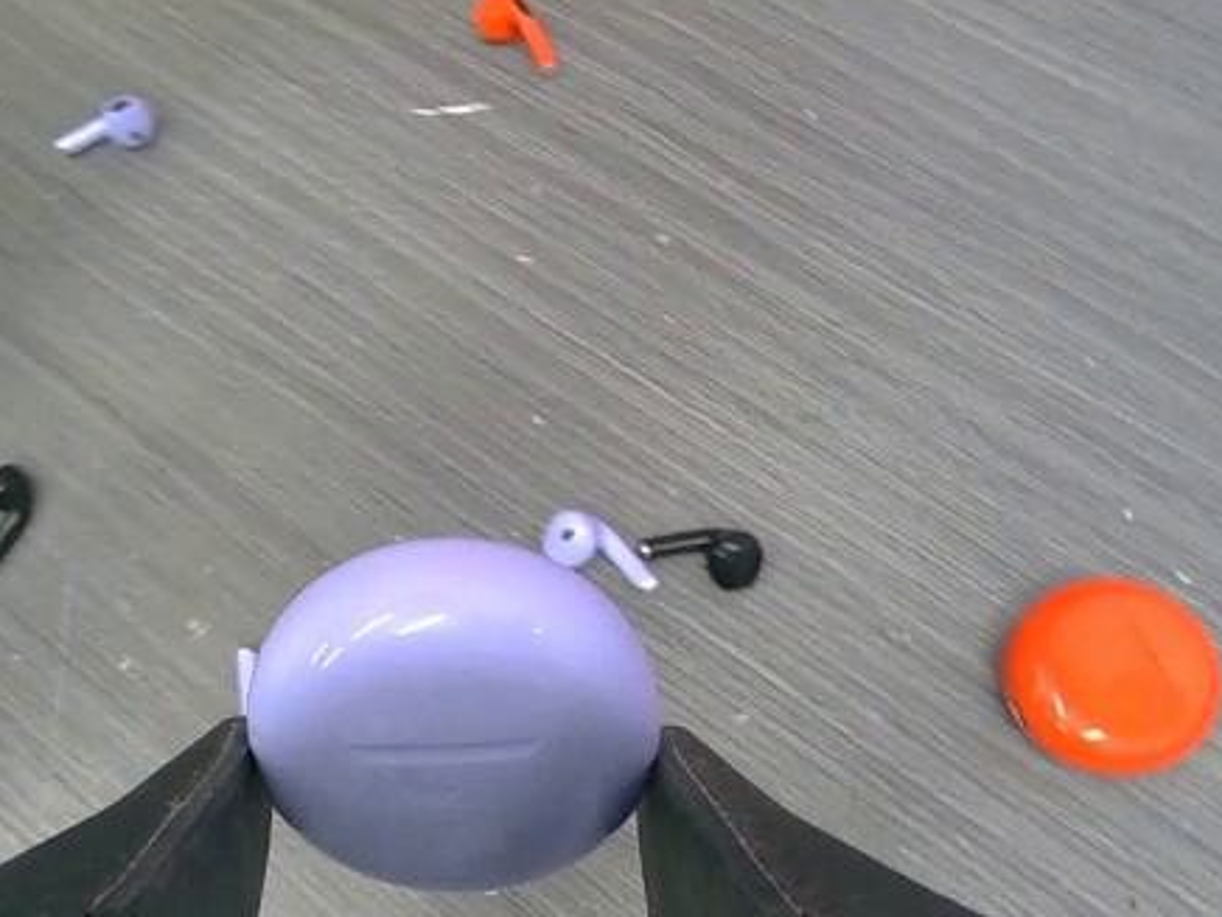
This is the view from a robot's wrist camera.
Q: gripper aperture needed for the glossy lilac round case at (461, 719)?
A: 4.6 cm
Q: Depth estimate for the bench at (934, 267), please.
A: 32.0 cm
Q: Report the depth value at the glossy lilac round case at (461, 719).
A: 12.0 cm
